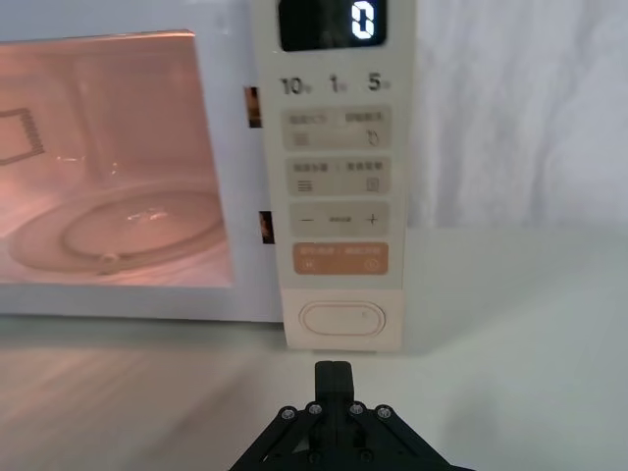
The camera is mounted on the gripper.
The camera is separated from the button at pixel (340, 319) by 272 mm.
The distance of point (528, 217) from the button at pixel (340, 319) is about 427 mm.
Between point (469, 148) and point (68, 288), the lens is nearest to point (68, 288).
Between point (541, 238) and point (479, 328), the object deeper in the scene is point (541, 238).
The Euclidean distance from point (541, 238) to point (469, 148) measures 157 mm.
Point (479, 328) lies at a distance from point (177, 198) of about 354 mm.
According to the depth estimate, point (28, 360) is 294 mm from the camera.
